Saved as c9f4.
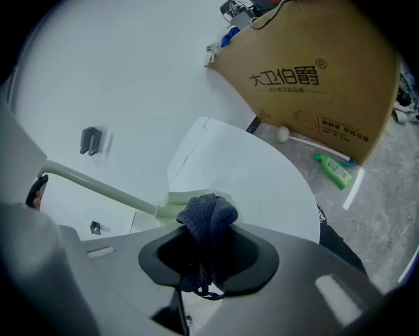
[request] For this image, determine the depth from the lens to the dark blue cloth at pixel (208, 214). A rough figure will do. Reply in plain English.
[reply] It's 9 centimeters away.
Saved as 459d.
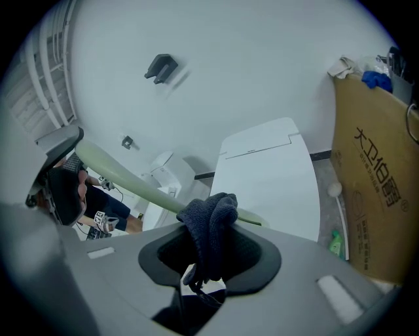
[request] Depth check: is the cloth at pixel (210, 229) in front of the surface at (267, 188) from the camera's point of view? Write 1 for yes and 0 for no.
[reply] 1
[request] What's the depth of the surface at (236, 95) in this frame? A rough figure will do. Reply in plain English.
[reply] Roughly 46 centimeters.
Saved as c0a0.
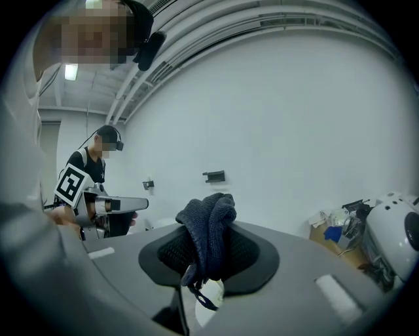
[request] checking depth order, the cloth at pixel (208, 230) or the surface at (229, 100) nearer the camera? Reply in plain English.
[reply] It looks like the cloth at pixel (208, 230) is nearer.
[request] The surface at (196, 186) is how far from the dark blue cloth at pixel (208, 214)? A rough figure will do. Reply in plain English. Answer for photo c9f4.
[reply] They're about 22 centimeters apart.
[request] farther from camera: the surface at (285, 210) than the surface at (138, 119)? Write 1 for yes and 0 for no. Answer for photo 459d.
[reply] 0
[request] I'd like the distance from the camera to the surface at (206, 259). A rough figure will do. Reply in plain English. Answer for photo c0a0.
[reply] It's roughly 8 centimeters from the lens.
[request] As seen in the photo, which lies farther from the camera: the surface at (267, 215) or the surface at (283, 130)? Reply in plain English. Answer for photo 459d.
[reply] The surface at (283, 130), it's more distant.
